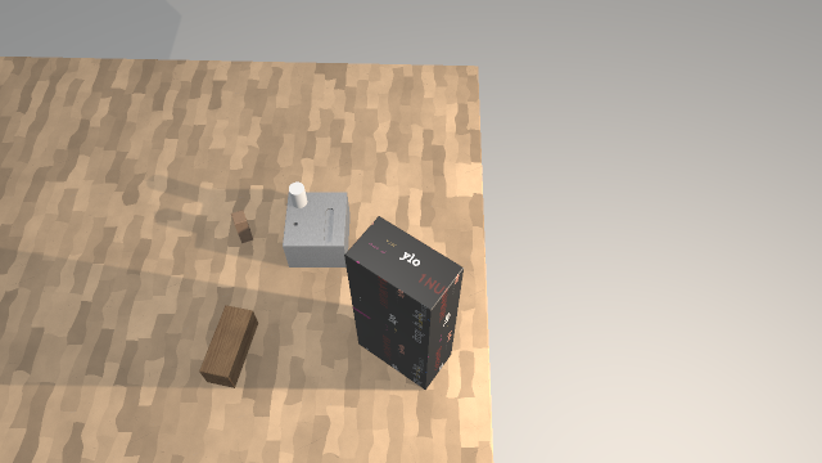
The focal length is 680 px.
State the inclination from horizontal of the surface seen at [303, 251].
88°
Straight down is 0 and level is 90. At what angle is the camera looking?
32°
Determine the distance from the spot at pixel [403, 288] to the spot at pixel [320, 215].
303 mm
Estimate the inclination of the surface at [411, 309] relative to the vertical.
0°
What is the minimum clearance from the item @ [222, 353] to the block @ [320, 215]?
94 mm
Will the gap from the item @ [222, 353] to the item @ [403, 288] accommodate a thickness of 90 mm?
Yes
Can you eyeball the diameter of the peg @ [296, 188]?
22 mm
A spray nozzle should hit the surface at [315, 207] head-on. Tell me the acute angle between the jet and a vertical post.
0°
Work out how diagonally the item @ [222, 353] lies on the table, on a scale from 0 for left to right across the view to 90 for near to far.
78°
